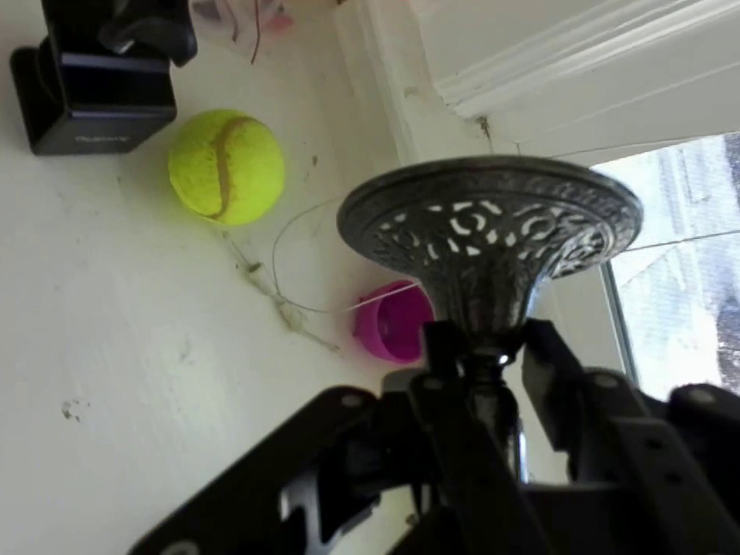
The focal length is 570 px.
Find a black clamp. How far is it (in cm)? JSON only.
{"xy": [108, 84], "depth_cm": 24.5}
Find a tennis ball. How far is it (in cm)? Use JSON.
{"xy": [227, 166], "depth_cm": 30.2}
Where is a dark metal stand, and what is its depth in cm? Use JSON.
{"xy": [500, 207], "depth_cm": 14.7}
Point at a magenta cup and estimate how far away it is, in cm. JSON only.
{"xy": [392, 324], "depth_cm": 42.4}
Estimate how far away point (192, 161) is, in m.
0.30
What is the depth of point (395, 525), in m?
0.43
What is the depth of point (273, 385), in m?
0.37
